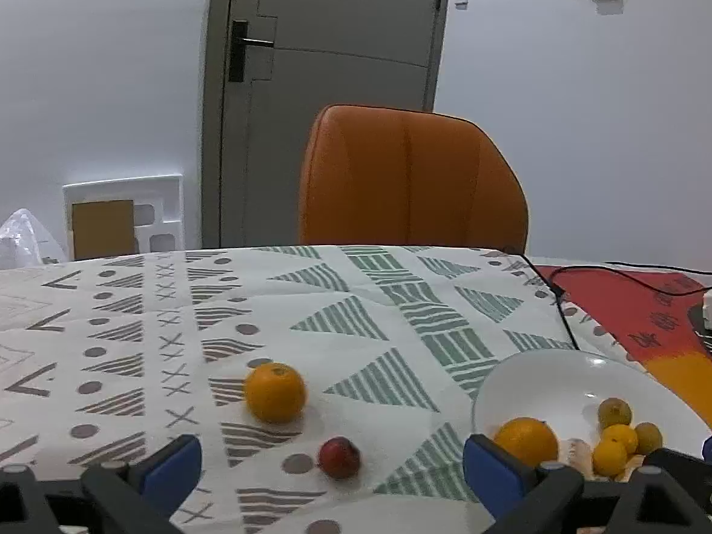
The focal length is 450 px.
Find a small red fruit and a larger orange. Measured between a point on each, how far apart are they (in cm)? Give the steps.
Small red fruit: at (339, 460), depth ~ 23.8 cm
Larger orange: at (276, 387), depth ~ 26.8 cm
Difference across the image ~ 5.3 cm
Depth difference = 26.8 - 23.8 = 3.0 cm
Straight-line distance = sqrt(difference across the image**2 + depth difference**2) = sqrt(5.3**2 + 3.0**2) = 6.1 cm
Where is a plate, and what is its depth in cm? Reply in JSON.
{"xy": [555, 387], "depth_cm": 30.1}
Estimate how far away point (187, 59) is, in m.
1.288
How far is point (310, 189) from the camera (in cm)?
65.5
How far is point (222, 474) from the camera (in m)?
0.238
